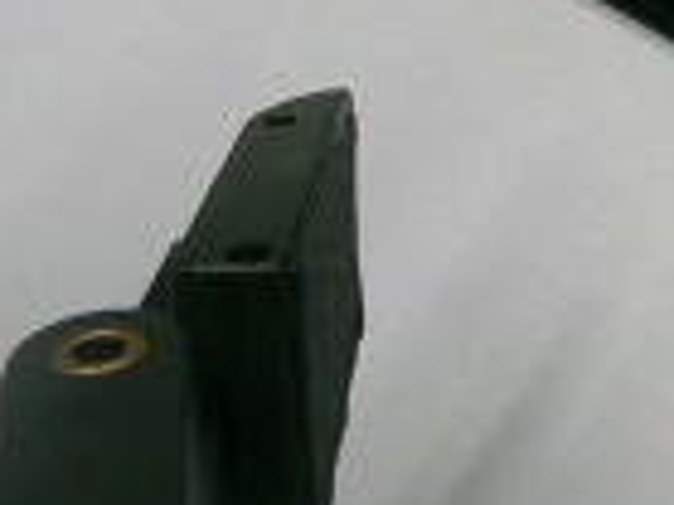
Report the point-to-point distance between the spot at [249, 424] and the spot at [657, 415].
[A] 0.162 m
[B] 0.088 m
B
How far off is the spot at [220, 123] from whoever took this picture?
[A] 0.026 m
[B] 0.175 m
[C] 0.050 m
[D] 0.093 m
B
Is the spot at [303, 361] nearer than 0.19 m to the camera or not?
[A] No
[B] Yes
B
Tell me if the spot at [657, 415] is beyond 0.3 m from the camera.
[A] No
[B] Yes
A
